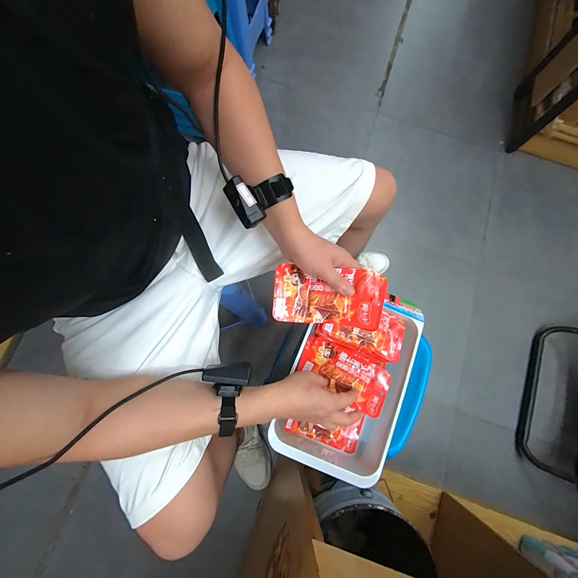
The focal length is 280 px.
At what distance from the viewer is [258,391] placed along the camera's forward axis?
0.43 m

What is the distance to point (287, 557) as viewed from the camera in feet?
1.59

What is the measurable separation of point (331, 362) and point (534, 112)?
1551mm

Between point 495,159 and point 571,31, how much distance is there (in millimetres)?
548

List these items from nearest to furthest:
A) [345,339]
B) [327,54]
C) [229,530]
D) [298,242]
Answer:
[298,242] → [345,339] → [229,530] → [327,54]

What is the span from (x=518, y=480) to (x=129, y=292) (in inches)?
54.48

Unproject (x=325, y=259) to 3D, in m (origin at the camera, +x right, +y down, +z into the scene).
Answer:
(0.056, -0.045, 0.428)

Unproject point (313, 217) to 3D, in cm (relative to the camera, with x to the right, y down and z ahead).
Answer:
(4.8, -13.7, 52.8)

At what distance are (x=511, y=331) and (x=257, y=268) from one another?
114.3cm

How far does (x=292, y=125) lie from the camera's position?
133.4cm

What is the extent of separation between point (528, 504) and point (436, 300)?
30.03 inches

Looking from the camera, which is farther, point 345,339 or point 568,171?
point 568,171

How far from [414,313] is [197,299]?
1.399 ft

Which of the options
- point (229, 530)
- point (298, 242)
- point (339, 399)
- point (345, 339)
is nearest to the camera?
point (298, 242)

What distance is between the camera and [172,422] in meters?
0.37

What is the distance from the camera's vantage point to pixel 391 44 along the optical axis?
136.2 centimetres

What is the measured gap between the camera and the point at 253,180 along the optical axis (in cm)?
41.2

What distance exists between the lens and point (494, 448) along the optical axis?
1.03 meters

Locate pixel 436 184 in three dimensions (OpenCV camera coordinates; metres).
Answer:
(0.646, -0.458, 1.210)

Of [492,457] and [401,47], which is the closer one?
[492,457]

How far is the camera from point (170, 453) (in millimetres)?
422

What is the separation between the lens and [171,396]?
39.3cm

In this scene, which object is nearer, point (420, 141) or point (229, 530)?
point (229, 530)
